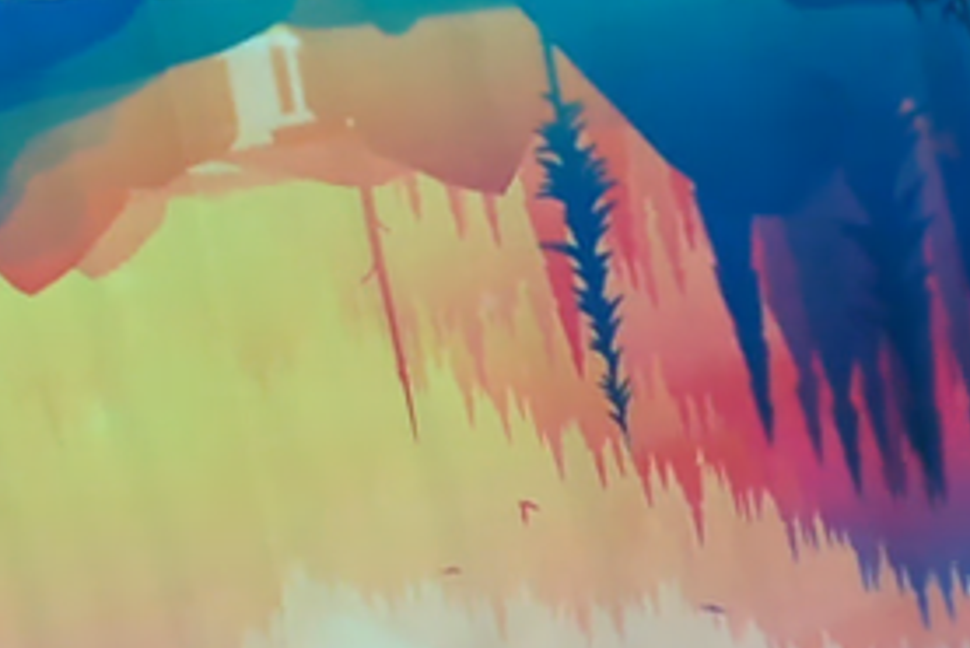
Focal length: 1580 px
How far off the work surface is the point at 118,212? 0 cm.
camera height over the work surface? 45 cm.
